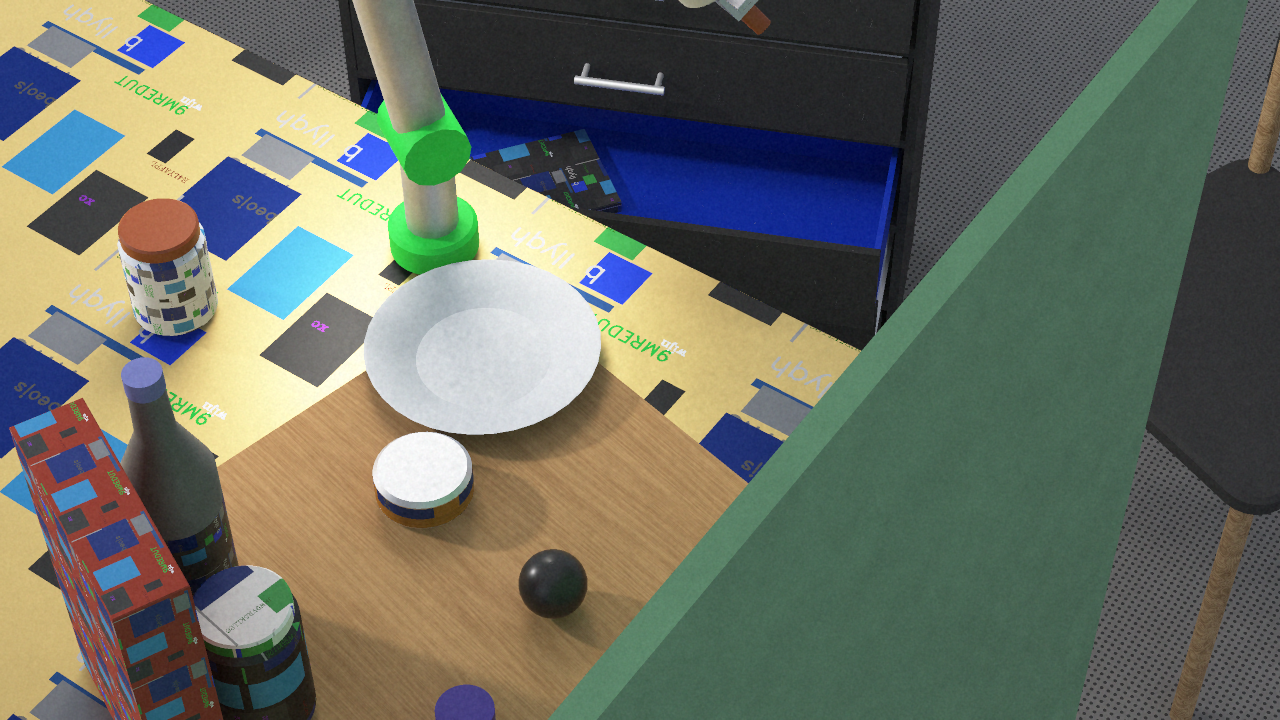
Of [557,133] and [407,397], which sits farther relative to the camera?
[557,133]

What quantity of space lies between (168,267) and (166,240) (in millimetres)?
24

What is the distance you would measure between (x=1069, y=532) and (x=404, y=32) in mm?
696

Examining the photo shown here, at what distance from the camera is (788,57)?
9.547 ft

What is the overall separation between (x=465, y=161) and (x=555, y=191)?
1.03m

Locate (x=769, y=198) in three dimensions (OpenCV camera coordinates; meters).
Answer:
(0.174, -0.218, 3.135)

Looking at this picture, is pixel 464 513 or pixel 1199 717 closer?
pixel 464 513

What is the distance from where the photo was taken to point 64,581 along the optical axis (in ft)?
5.76

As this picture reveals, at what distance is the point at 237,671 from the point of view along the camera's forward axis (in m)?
1.75

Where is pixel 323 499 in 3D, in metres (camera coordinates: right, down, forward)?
(-0.272, 0.120, 2.001)

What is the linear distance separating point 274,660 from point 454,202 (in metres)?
0.56

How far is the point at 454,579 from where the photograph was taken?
6.374 feet

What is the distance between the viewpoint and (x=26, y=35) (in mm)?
2417

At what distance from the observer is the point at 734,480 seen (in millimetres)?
2012

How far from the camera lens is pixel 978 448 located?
1537mm

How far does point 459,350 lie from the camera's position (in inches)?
83.10

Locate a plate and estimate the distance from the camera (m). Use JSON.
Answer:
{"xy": [482, 347], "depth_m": 2.113}

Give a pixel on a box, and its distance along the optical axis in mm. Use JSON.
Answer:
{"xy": [115, 573], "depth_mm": 1580}

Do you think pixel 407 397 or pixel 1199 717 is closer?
pixel 407 397
